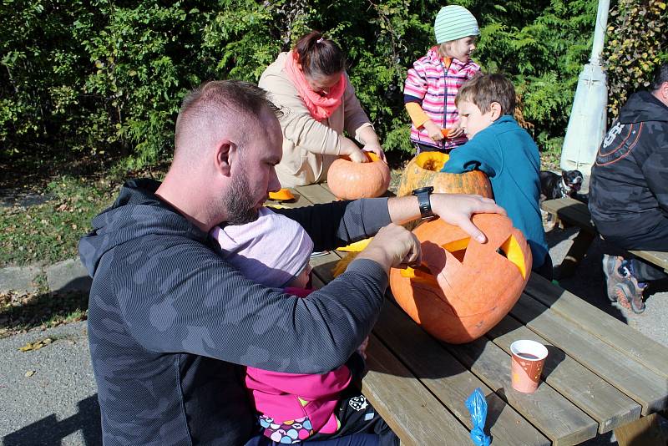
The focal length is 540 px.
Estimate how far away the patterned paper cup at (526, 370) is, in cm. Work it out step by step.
Endpoints: (528, 339), (528, 393)
Physical size ≈ 16.2 cm
Size in the image = 393 - 339 = 54 px
Depth = focal length × physical size / size in the image = 540 × 16.2 / 54 = 162.0 cm
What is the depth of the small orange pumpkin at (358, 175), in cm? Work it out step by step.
Endpoints: (326, 175), (390, 175)
Physical size ≈ 38.5 cm
Size in the image = 390 - 326 = 64 px
Depth = focal length × physical size / size in the image = 540 × 38.5 / 64 = 324.8 cm
